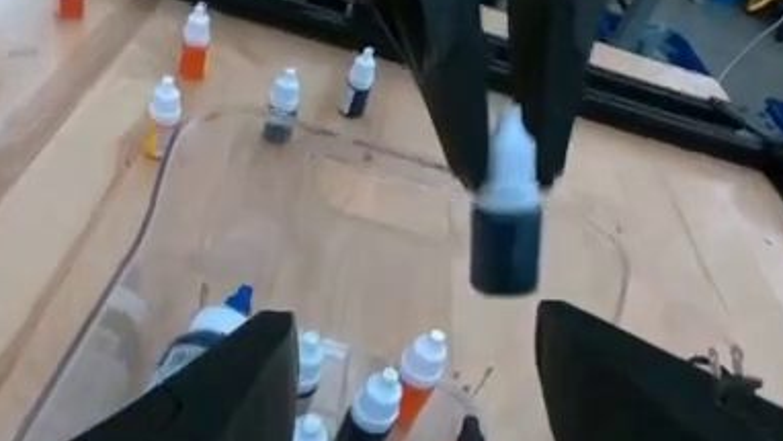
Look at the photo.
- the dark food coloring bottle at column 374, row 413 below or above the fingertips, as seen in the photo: below
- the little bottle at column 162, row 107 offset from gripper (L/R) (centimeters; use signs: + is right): -11.3
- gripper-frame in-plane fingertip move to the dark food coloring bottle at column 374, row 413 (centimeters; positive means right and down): [-0.4, 9.9]
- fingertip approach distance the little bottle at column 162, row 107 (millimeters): 255
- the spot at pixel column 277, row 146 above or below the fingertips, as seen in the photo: above
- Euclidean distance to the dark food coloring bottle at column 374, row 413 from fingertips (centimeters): 14.6
